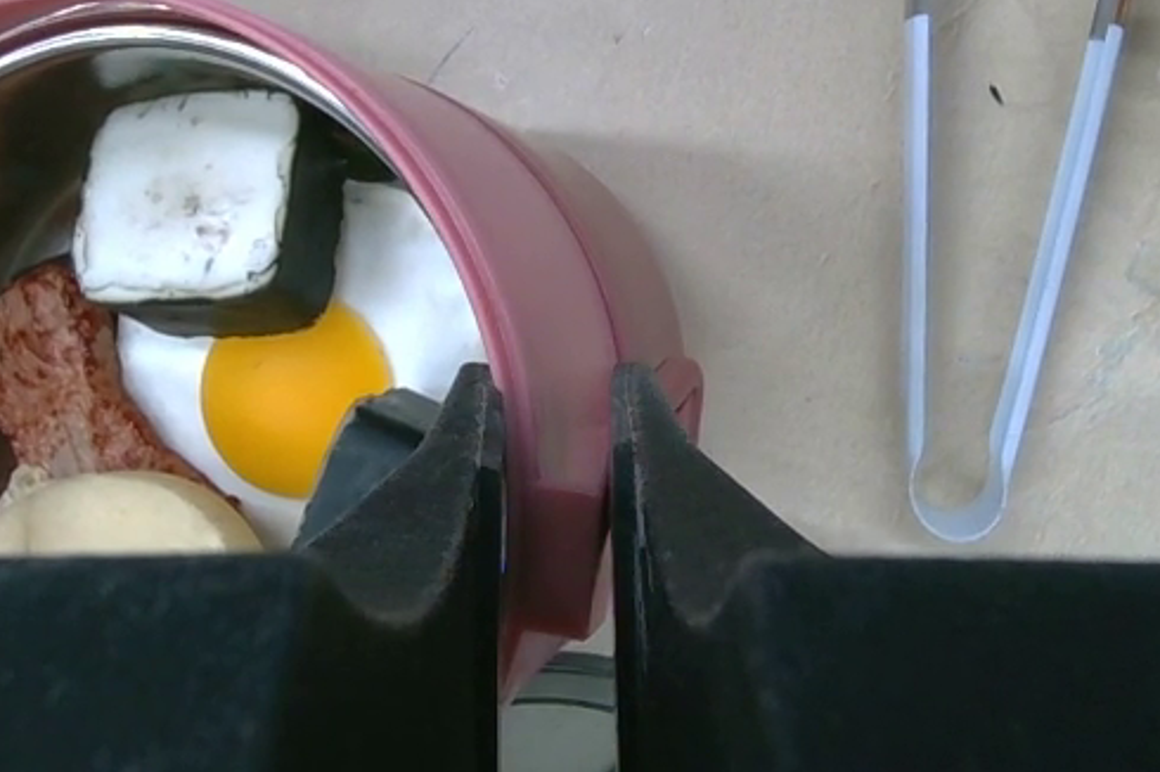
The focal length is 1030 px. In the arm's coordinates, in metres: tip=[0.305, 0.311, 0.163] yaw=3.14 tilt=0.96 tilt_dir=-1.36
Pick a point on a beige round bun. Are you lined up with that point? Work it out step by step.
Beige round bun: pixel (131, 512)
Spot straight below the gripper: (559, 418)
Error right in the image ≈ -0.079 m
Error up in the image ≈ -0.018 m
Image right, in the arm's axes = (cos(yaw), sin(yaw)) = (cos(3.14), sin(3.14)) = (-1.000, 0.002)
Image up, in the arm's axes = (-sin(yaw), cos(yaw)) = (-0.002, -1.000)
Move = error right × image right + error up × image up = -0.079 × (-1.000, 0.002) + (-0.018) × (-0.002, -1.000) = (0.079, 0.018) m
Target = tip + move = (0.305, 0.311) + (0.079, 0.018) = (0.384, 0.329) m
Length of the move = √(0.079² + 0.018²) = 0.081 m
Lined up (within 0.02 m)? 0.081 ≥ 0.02, so no
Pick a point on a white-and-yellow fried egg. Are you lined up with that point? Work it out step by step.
White-and-yellow fried egg: pixel (242, 399)
Spot straight below the gripper: (559, 418)
Error right in the image ≈ -0.071 m
Error up in the image ≈ 0.001 m
Image right, in the arm's axes = (cos(yaw), sin(yaw)) = (cos(3.14), sin(3.14)) = (-1.000, 0.002)
Image up, in the arm's axes = (-sin(yaw), cos(yaw)) = (-0.002, -1.000)
Move = error right × image right + error up × image up = -0.071 × (-1.000, 0.002) + 0.001 × (-0.002, -1.000) = (0.071, -0.001) m
Target = tip + move = (0.305, 0.311) + (0.071, -0.001) = (0.376, 0.310) m
Length of the move = √(0.071² + (-0.001)²) = 0.071 m
Lined up (within 0.02 m)? 0.071 ≥ 0.02, so no
